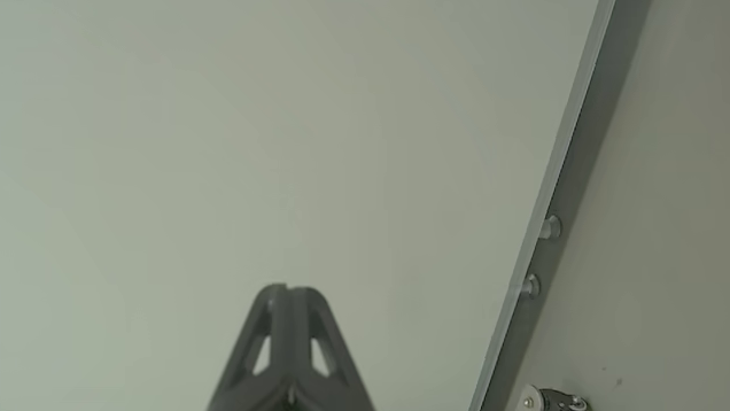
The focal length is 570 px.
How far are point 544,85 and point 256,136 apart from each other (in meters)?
0.339

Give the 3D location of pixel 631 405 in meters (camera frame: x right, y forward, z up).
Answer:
(0.314, 0.701, -0.239)

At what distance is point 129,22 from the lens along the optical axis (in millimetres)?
561

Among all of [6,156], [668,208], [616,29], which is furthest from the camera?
[616,29]

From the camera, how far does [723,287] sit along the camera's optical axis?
0.596 meters

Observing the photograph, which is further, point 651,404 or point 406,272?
point 406,272

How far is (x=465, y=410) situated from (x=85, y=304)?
628 millimetres

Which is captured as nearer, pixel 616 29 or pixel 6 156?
pixel 6 156

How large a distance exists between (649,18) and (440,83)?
0.251m

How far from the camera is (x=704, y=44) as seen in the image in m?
0.637

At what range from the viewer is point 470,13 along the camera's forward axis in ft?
2.117

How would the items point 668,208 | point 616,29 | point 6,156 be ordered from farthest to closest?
point 616,29, point 668,208, point 6,156

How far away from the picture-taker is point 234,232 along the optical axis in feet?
2.274

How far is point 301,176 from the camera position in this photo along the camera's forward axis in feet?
2.242

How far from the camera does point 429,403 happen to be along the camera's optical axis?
0.916 meters

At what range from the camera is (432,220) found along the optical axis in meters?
0.755

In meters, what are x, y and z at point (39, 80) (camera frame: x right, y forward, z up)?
(-0.340, 0.555, 0.133)

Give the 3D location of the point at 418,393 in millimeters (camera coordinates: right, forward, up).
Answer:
(85, 897, -300)

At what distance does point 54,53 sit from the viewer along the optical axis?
55.2 centimetres

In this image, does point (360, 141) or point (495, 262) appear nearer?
point (360, 141)

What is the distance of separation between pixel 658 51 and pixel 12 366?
886 millimetres

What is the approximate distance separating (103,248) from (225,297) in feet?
0.563

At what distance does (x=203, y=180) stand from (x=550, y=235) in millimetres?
501
